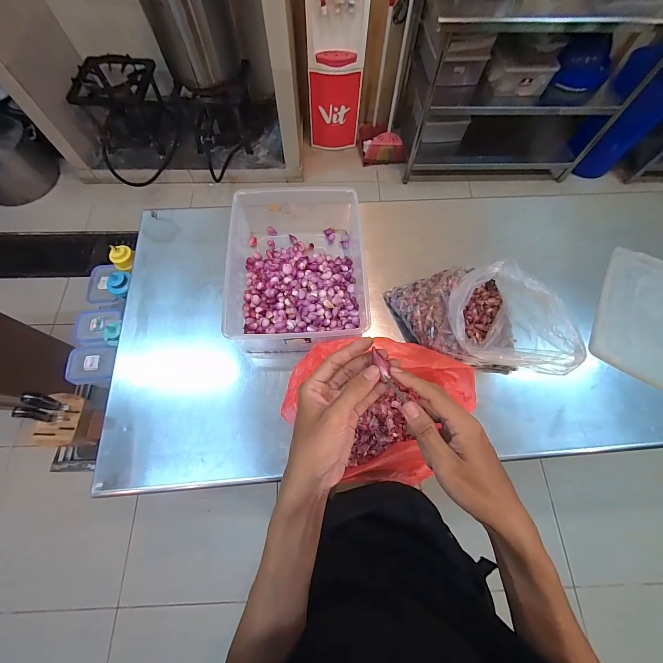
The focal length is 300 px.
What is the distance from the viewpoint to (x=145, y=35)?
1608mm

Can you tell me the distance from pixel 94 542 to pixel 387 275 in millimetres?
1946

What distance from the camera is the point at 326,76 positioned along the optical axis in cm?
159.2

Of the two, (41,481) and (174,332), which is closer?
(174,332)

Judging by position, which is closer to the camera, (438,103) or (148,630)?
(148,630)

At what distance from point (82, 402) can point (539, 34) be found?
2128 mm

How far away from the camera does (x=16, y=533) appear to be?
127.9 centimetres

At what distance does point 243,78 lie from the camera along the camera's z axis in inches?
65.77

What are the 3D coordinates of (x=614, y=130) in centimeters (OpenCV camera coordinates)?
(157.6, -112.0, 166.0)

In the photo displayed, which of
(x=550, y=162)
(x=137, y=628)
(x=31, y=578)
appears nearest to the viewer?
(x=137, y=628)

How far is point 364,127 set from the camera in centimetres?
191.5

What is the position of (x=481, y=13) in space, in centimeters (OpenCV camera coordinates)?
(60.5, -127.6, 119.9)

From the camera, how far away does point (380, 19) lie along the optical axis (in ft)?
4.88

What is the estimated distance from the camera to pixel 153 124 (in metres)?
1.74

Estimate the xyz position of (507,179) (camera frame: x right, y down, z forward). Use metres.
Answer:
(1.114, -0.962, 1.889)

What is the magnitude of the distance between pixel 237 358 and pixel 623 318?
90.7 centimetres

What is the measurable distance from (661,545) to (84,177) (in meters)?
3.47

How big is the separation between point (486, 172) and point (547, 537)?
1.94 meters

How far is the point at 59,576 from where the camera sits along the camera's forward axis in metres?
1.38

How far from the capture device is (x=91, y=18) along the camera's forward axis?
1550 millimetres

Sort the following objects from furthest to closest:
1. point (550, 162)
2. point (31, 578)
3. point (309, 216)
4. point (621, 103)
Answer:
1. point (550, 162)
2. point (621, 103)
3. point (31, 578)
4. point (309, 216)

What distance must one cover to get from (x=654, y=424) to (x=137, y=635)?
1.76 meters

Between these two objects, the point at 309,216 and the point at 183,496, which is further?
the point at 183,496
